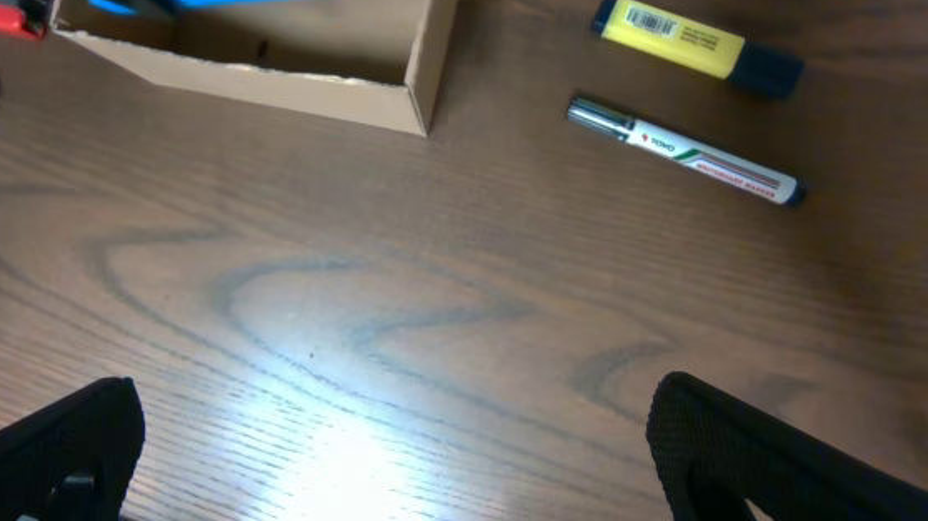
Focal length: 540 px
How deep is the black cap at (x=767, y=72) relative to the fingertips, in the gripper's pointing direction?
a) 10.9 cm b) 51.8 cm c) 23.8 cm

c

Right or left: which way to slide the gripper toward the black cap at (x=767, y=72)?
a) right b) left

a

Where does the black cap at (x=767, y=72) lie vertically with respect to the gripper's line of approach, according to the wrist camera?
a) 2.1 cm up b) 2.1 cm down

a

